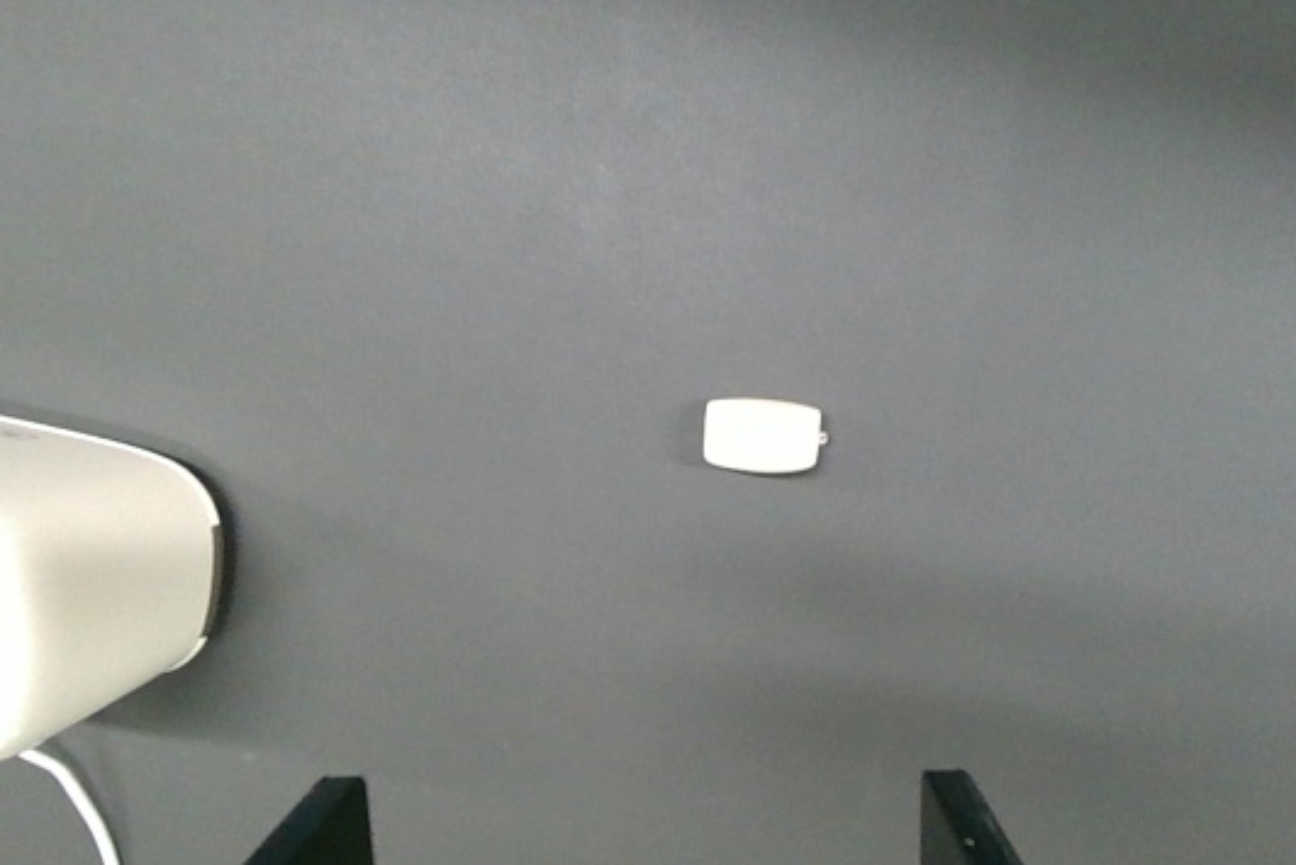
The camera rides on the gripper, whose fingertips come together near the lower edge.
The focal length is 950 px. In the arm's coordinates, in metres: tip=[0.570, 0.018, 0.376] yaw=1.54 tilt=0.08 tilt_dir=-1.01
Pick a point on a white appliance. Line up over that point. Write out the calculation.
White appliance: at (45, 590)
Spot straight below the gripper: (738, 496)
Error right in the picture ≈ -0.305 m
Error up in the picture ≈ -0.017 m
Picture right, in the arm's axes = (cos(yaw), sin(yaw)) = (cos(1.54), sin(1.54)) = (0.031, 1.000)
Picture up, in the arm's axes = (-sin(yaw), cos(yaw)) = (-1.000, 0.031)
Move = error right × picture right + error up × picture up = -0.305 × (0.031, 1.000) + (-0.017) × (-1.000, 0.031) = (0.008, -0.306) m
Target = tip + move = (0.570, 0.018) + (0.008, -0.306) = (0.578, -0.288) m
Distance to move = √(0.008² + (-0.306)²) = 0.306 m
Lined up before the move (within 0.02 m)? 0.306 ≥ 0.02, so no
